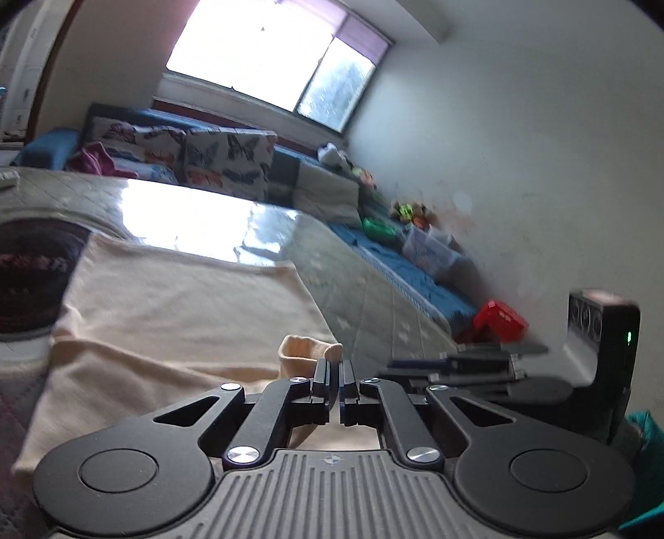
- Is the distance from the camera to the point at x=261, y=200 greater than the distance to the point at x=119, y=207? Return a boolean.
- true
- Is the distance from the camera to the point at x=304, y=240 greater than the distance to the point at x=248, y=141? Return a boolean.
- false
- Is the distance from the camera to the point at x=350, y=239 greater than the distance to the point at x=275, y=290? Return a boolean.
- true
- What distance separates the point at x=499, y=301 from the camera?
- Looks like 172 centimeters.
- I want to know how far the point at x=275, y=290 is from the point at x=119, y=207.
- Best guess: 29 centimeters.
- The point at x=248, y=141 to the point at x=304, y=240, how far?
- About 147 centimeters.
